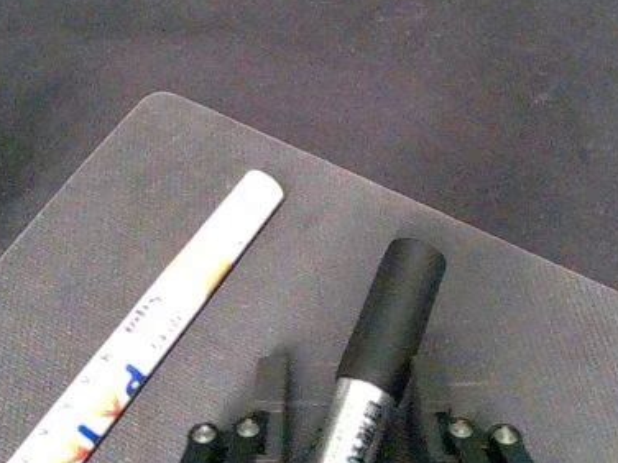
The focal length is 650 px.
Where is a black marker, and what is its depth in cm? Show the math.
Pixel: (383, 343)
Edge pixels: (338, 373), (399, 396)
Size in the image = √((399 − 338)² + (396 − 373)²) = 65 px
Actual size ≈ 1.8 cm
Depth = focal length × actual size ÷ size in the image = 650 × 1.8 ÷ 65 = 18.0 cm
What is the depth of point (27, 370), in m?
0.185
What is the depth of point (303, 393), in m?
0.184
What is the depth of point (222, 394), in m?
0.183
